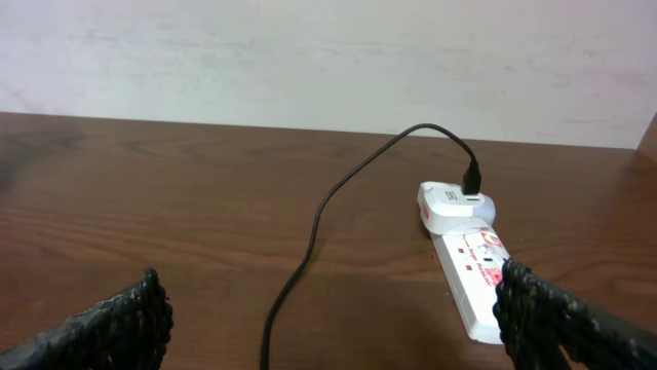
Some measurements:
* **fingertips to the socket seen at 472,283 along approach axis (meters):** 0.15
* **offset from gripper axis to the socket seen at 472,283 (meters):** right by 0.13, then down by 0.12
